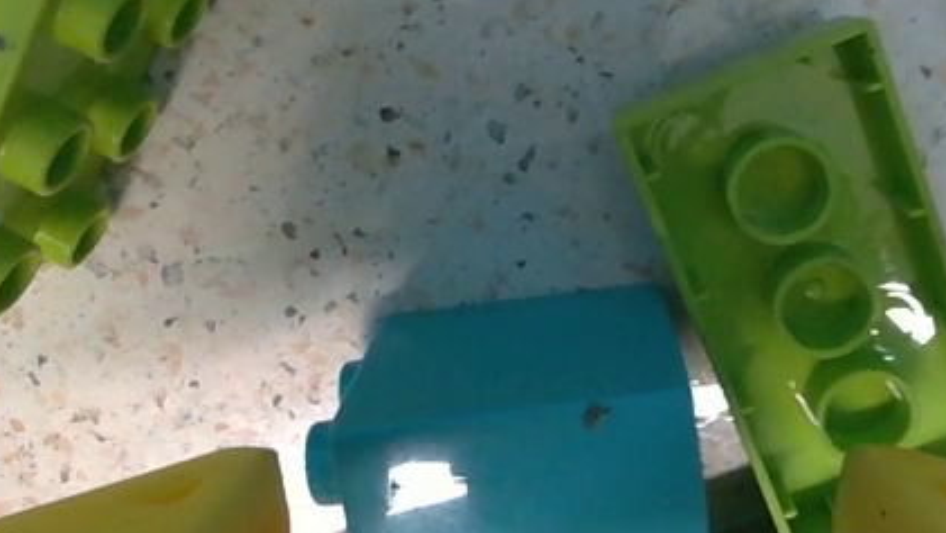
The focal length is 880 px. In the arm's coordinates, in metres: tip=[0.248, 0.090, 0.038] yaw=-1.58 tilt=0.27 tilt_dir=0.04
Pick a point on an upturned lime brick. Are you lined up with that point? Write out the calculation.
Upturned lime brick: pixel (814, 268)
Where the gripper would land: (560, 491)
Error right in the picture ≈ 0.031 m
Error up in the picture ≈ 0.019 m
Picture right, in the arm's axes = (cos(yaw), sin(yaw)) = (cos(-1.58), sin(-1.58)) = (-0.009, -1.000)
Picture up, in the arm's axes = (-sin(yaw), cos(yaw)) = (1.000, -0.009)
Move = error right × picture right + error up × picture up = 0.031 × (-0.009, -1.000) + 0.019 × (1.000, -0.009) = (0.019, -0.031) m
New position = tip + move = (0.248, 0.090) + (0.019, -0.031) = (0.267, 0.059) m
Distance to move = √(0.019² + (-0.031)²) = 0.036 m
Lined up (within 0.02 m)? 0.036 ≥ 0.02, so no
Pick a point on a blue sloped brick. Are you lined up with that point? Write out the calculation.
Blue sloped brick: pixel (522, 482)
Where the gripper would land: (560, 491)
Error right in the picture ≈ -0.004 m
Error up in the picture ≈ 0.003 m
Picture right, in the arm's axes = (cos(yaw), sin(yaw)) = (cos(-1.58), sin(-1.58)) = (-0.009, -1.000)
Picture up, in the arm's axes = (-sin(yaw), cos(yaw)) = (1.000, -0.009)
Move = error right × picture right + error up × picture up = -0.004 × (-0.009, -1.000) + 0.003 × (1.000, -0.009) = (0.003, 0.004) m
New position = tip + move = (0.248, 0.090) + (0.003, 0.004) = (0.251, 0.094) m
Distance to move = √(0.003² + 0.004²) = 0.005 m
Lined up (within 0.02 m)? 0.005 < 0.02, so yes
